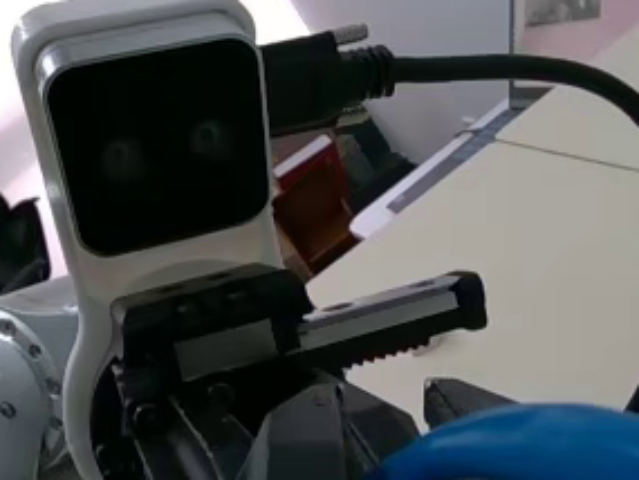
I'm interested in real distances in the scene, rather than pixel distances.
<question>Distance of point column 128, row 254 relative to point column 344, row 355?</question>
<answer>4.7 centimeters.</answer>
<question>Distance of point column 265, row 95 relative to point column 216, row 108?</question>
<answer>1.3 centimeters.</answer>
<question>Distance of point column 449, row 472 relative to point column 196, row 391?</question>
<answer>10.5 centimeters.</answer>
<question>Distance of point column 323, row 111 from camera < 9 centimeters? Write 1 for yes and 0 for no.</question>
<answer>0</answer>
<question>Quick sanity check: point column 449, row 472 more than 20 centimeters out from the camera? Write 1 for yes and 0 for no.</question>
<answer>0</answer>
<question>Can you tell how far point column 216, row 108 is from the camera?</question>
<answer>16.8 centimeters.</answer>
